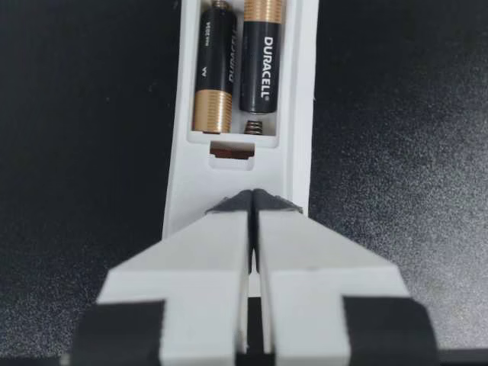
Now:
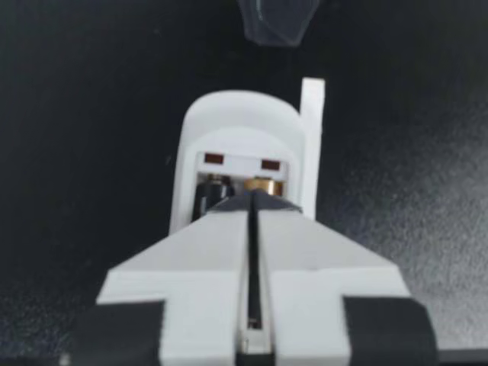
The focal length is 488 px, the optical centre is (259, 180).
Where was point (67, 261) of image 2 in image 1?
[86, 97]
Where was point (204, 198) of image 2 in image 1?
[210, 21]
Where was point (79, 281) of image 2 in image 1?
[98, 115]
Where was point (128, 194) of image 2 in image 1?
[139, 35]
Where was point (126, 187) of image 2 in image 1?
[138, 28]
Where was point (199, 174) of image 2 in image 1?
[205, 1]
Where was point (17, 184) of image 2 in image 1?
[36, 29]
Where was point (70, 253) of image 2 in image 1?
[88, 90]
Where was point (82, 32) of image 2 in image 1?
out of view
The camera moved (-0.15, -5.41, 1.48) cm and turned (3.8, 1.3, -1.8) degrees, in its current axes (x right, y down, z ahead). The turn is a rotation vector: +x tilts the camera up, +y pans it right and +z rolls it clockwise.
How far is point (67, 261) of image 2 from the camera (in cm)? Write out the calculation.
In image 1: (86, 97)
Lens distortion: small
Without the rotation = (86, 97) rotated by (-3.8, -1.3, 1.8) degrees = (77, 124)
Parallax in y = 124 - 261 = -137 px
Pixels from centre = 124 - 180 = -56 px
Depth = (focal length * move down - pixels from centre * move ahead) / parallax = (488 * (-5.41) - (-56) * 1.48) / (-137) = (-2640.08 - (-82.88)) / (-137) = -2557.2 / (-137) = 18.7 cm
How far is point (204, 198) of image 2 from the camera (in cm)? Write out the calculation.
In image 1: (210, 21)
Lens distortion: small
Without the rotation = (210, 21) rotated by (-3.8, -1.3, 1.8) degrees = (204, 54)
Parallax in y = 54 - 198 = -144 px
Pixels from centre = 54 - 180 = -126 px
Depth = (focal length * move down - pixels from centre * move ahead) / parallax = (488 * (-5.41) - (-126) * 1.48) / (-144) = (-2640.08 - (-186.48)) / (-144) = -2453.6 / (-144) = 17.0 cm
